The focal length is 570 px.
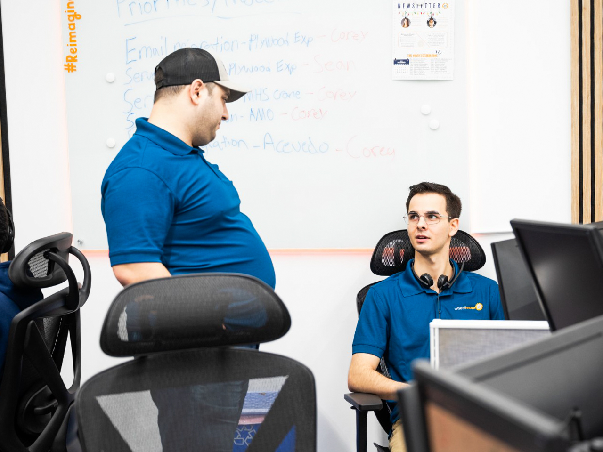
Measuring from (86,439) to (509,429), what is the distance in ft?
3.14

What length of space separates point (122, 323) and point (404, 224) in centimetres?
171

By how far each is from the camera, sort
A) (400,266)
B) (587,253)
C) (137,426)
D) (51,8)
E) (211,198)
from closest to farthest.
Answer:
1. (587,253)
2. (137,426)
3. (211,198)
4. (400,266)
5. (51,8)

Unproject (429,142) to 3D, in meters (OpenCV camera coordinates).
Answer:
(0.59, -0.38, 2.62)

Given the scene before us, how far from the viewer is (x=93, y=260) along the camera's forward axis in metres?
2.74

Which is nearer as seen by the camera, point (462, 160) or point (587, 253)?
point (587, 253)

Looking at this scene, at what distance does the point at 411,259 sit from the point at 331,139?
714 mm

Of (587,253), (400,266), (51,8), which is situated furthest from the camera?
(51,8)

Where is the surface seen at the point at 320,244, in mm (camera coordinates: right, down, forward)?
(87, 87, 2667)

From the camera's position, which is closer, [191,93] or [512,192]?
[191,93]

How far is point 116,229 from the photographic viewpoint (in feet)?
5.06

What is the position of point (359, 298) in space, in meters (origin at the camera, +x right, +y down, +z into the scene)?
(0.24, 0.30, 2.34)

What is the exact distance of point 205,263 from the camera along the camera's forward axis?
167 centimetres

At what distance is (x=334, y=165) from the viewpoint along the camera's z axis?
8.66 ft

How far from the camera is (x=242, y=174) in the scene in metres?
2.66

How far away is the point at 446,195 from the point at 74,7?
1.90 m

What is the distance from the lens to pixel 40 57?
8.89 feet

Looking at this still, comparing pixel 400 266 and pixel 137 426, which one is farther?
pixel 400 266

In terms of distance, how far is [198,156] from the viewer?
1.76 m

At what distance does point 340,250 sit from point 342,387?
652 mm

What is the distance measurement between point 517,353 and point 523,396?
50mm

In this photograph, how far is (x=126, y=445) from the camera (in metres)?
1.21

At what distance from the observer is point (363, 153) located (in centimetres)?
263
